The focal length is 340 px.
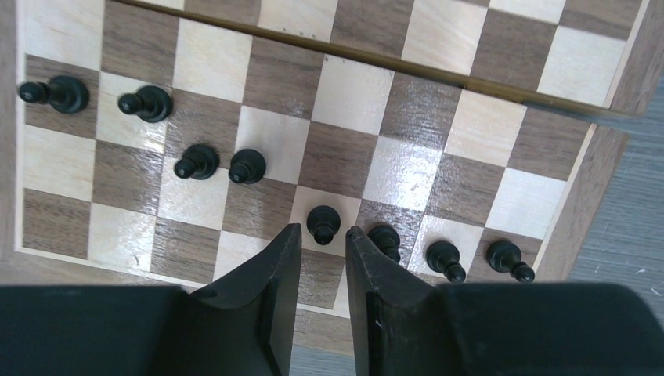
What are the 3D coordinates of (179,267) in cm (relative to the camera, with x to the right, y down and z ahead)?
(-7.2, 3.7, 16.4)

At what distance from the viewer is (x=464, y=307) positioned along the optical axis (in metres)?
0.033

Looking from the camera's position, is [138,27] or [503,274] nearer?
[138,27]

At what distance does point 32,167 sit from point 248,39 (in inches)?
4.50

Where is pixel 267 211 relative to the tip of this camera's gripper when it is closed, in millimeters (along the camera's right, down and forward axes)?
(-25, -9, 9)

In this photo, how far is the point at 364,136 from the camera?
0.494 ft

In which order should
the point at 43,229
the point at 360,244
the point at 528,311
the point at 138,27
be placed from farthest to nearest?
the point at 43,229 → the point at 138,27 → the point at 360,244 → the point at 528,311

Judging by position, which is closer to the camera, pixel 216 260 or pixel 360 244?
pixel 360 244

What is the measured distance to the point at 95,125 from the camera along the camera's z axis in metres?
0.148

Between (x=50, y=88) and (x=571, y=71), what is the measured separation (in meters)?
0.214

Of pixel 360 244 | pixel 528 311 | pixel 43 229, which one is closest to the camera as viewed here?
pixel 528 311

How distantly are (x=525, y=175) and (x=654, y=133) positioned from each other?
0.288ft

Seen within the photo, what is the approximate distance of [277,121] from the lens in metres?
0.148

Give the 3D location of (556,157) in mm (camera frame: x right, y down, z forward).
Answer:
(105, -16, 154)

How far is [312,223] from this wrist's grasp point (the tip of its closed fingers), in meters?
0.007

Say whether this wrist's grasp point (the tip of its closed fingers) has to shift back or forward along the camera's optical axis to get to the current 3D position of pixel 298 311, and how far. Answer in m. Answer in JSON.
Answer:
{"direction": "forward", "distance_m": 0.021}

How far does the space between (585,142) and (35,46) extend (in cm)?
24.2

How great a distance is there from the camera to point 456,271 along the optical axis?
5.75 inches

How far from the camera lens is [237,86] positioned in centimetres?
14.5

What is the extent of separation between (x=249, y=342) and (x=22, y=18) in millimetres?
168

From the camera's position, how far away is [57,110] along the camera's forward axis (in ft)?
0.479

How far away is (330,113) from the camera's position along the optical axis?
0.485 feet

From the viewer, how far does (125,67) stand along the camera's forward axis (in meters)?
0.142

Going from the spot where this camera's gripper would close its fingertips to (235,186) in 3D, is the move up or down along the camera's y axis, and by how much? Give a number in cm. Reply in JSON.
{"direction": "up", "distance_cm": 2.0}

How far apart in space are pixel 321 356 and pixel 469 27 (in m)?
0.193

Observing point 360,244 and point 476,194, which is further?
point 476,194

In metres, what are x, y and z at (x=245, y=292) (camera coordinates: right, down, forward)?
(-0.018, 0.022, 0.074)
